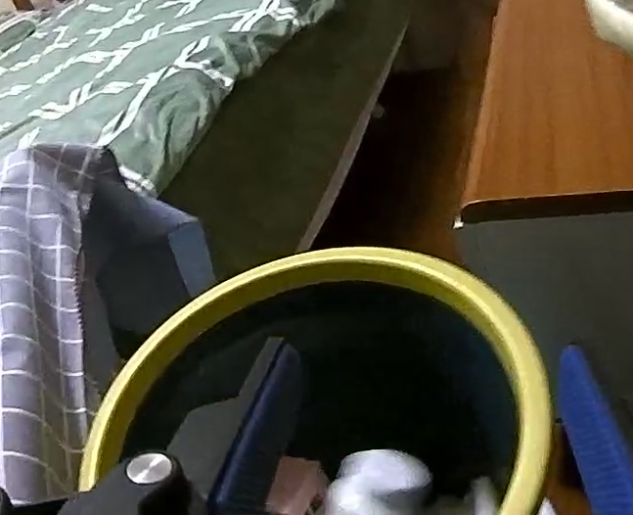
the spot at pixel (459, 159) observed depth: 1.6 metres.
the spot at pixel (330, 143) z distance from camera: 1.3 metres.
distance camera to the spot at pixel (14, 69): 1.8 metres.
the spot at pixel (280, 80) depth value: 1.1 metres.
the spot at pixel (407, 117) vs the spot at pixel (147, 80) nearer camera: The spot at pixel (147, 80).
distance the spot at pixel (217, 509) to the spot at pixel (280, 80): 1.1 metres.
